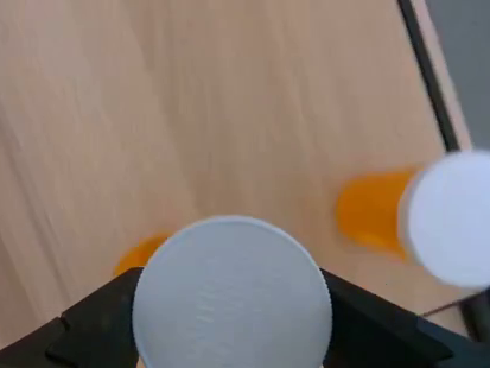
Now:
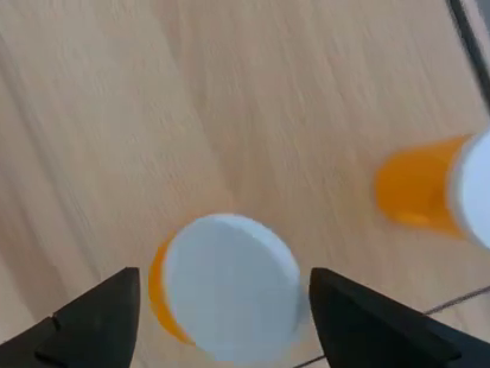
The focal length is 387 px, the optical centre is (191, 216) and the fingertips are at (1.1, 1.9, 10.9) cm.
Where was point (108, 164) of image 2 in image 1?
[78, 171]
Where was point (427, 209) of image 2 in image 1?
[385, 234]
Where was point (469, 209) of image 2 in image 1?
[416, 240]
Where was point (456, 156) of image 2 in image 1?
[406, 187]
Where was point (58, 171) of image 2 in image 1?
[28, 175]
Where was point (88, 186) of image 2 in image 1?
[56, 192]
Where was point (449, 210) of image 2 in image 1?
[400, 239]
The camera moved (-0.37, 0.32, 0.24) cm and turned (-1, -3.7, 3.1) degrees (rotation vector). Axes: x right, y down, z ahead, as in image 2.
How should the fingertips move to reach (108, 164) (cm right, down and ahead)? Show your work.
In image 1: (78, 171)
Lens distortion: small
Corrected for the turn = (78, 171) rotated by (1, 3.7, -3.1) degrees = (102, 170)
Parallax in x = 102 − 108 = -6 px, too small to triangulate
Estimated depth ≈ 18.8 cm
Right of the camera = (x − centre x) × depth ÷ focal length = (108 − 191) × 18.8 ÷ 387 = -4.0 cm
Down from the camera = (y − centre y) × depth ÷ focal length = (164 − 216) × 18.8 ÷ 387 = -2.5 cm
From the fingertips = (right, down, depth) − fingertips = (-4.0, -2.5, 18.8) − (1.1, 1.9, 10.9) = (-5.1, -4.4, 7.9) cm
Between the fingers? no
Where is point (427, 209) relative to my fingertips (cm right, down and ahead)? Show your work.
In image 1: (385, 234)
Lens distortion: small, but the point shifts too little to triangulate reliably
Estimated depth ≈ 14.8 cm
Right of the camera = (x − centre x) × depth ÷ focal length = (427 − 191) × 14.8 ÷ 387 = 9.0 cm
Down from the camera = (y − centre y) × depth ÷ focal length = (209 − 216) × 14.8 ÷ 387 = -0.3 cm
From the fingertips = (right, down, depth) − fingertips = (9.0, -0.3, 14.8) − (1.1, 1.9, 10.9) = (7.9, -2.2, 3.9) cm
Between the fingers? no
